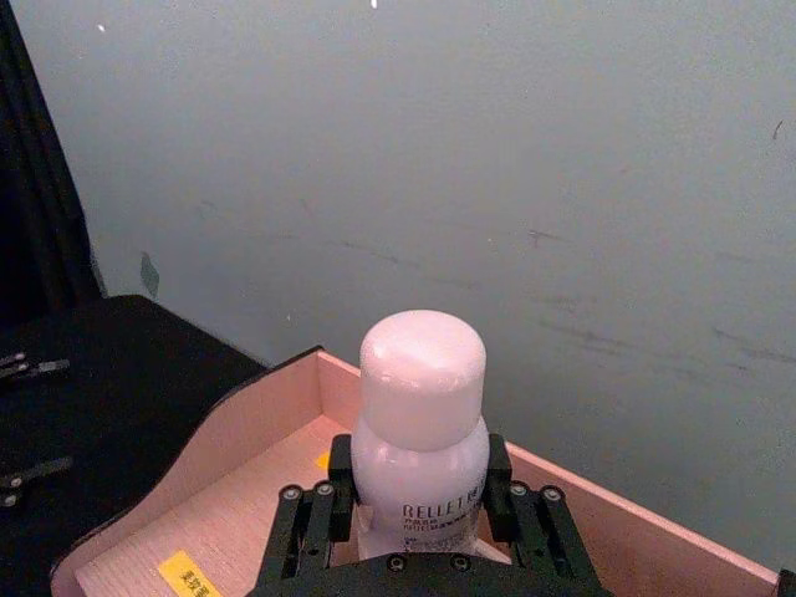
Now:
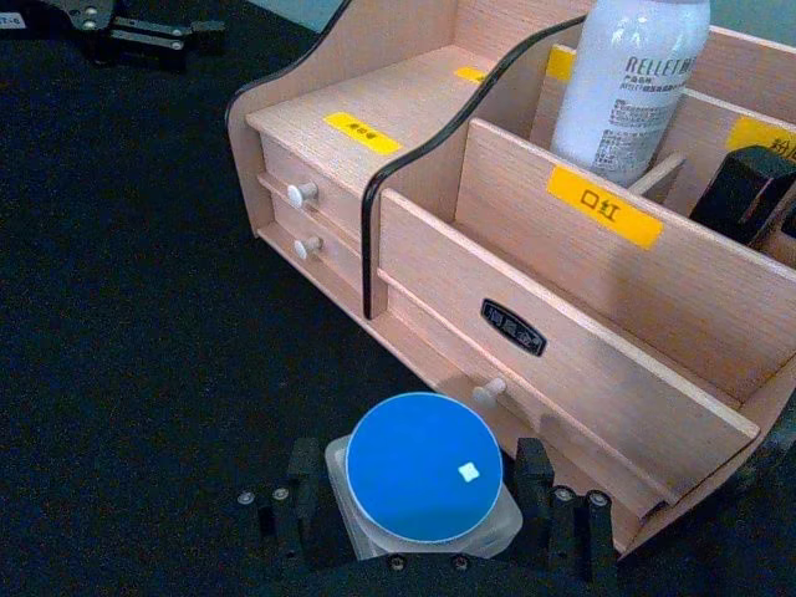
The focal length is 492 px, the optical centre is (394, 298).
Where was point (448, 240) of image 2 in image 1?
out of view
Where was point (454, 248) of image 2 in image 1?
out of view
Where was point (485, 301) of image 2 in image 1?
out of view
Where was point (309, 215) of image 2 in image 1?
out of view
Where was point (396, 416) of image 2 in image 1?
out of view
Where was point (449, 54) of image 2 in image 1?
[315, 430]
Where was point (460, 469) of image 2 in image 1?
out of view
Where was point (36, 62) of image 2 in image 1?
out of view
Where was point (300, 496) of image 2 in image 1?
on the gripper
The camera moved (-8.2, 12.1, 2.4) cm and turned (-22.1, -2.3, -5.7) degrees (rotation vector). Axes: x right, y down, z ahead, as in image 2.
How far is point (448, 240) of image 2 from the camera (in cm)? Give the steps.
Match in image 1: out of view, so can't triangulate
Estimated depth ≈ 19.6 cm
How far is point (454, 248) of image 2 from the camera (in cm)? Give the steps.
Match in image 1: out of view, so can't triangulate
Estimated depth ≈ 19.5 cm
